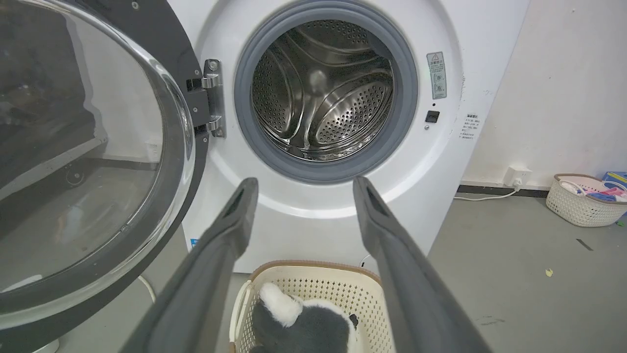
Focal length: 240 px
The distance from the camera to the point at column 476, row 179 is 1120 mm.
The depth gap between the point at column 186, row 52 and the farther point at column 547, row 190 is 795 mm.
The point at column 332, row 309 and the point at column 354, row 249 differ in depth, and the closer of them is the point at column 332, row 309.
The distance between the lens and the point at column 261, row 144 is 483 mm.
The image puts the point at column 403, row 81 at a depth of 421 mm.
